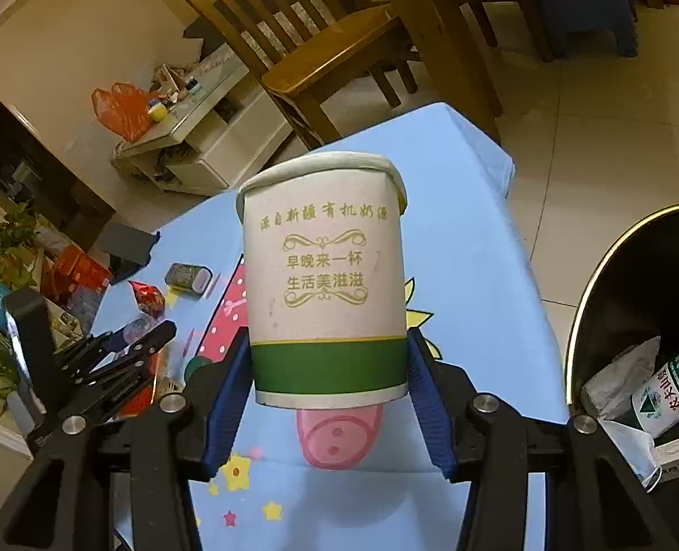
distance camera the point at column 70, row 272
(Unit: millimetres) Leave out the unit.

1653

Depth estimate for the white paper cup at column 325, row 279, please. (Unit: millimetres) Leave out the unit.

98

What's the depth to the point at column 85, row 11, in millimetres? Leave out the unit.

1976

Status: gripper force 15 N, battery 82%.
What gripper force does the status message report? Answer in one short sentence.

The reported gripper force is 15 N.

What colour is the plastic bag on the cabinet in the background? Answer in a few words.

Orange-red

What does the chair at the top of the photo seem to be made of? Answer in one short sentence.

The chair seems to be made of wood.

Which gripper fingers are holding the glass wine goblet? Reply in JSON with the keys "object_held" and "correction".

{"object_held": "paper cup", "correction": "The gripper is holding a white paper cup with a green band, not a glass wine goblet."}

Would you say the point at column 304, row 192 lies more than 50 mm from where the camera is? Yes or no?

Yes.

